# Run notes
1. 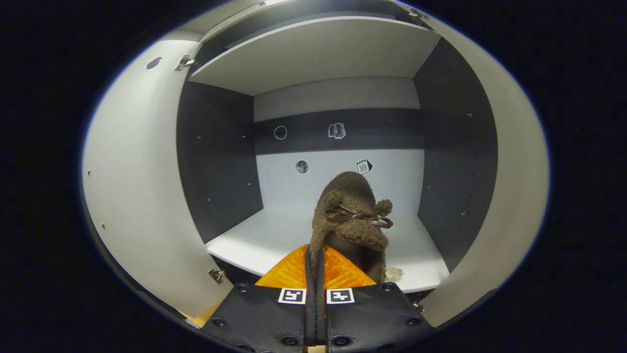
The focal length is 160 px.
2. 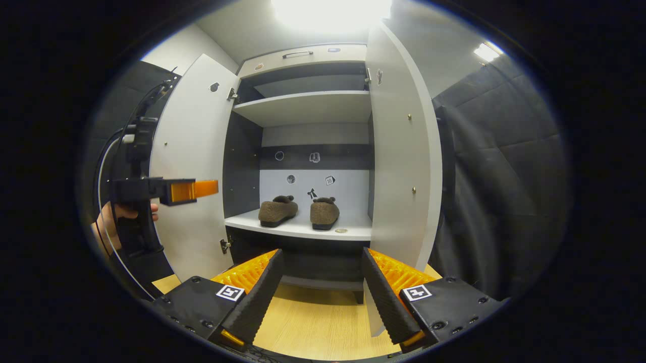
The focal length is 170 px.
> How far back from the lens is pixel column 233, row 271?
approximately 3.6 inches
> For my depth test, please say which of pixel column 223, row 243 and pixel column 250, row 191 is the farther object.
pixel column 250, row 191
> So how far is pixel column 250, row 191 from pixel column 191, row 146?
approximately 13.5 inches
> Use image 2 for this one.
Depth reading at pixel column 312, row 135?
approximately 25.4 inches
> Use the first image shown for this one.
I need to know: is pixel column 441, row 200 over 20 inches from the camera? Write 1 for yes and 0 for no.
0
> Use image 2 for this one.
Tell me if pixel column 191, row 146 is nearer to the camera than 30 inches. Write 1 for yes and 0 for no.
1
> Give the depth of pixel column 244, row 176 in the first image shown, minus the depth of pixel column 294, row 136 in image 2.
-9.7 inches
